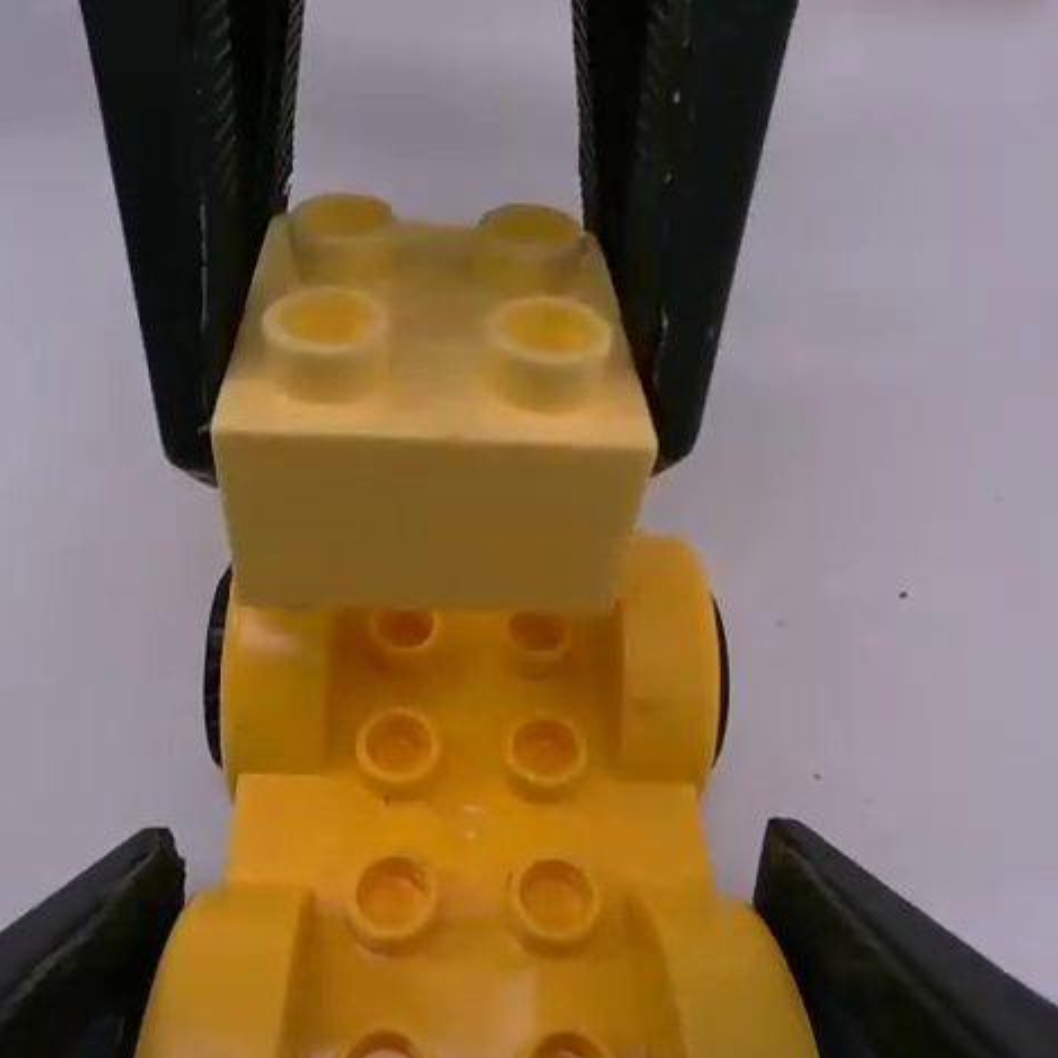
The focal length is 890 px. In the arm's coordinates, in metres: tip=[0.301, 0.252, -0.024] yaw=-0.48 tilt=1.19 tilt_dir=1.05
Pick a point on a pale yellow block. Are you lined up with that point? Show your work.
Pale yellow block: at (431, 518)
Spot straight below the gripper: (473, 874)
Gap right in the image ~ -0.007 m
Gap up in the image ~ 0.015 m
Image right, in the arm's axes = (cos(yaw), sin(yaw)) = (cos(-0.48), sin(-0.48)) = (0.887, -0.462)
Image up, in the arm's axes = (-sin(yaw), cos(yaw)) = (0.462, 0.887)
Move = gap right * image right + gap up * image up = -0.007 * (0.887, -0.462) + 0.015 * (0.462, 0.887) = (0.001, 0.017) m
Goal = tip + move = (0.301, 0.252) + (0.001, 0.017) = (0.302, 0.269) m
Distance to move = sqrt(0.001**2 + 0.017**2) = 0.017 m
Lined up (within 0.02 m)? 0.017 < 0.02, so yes
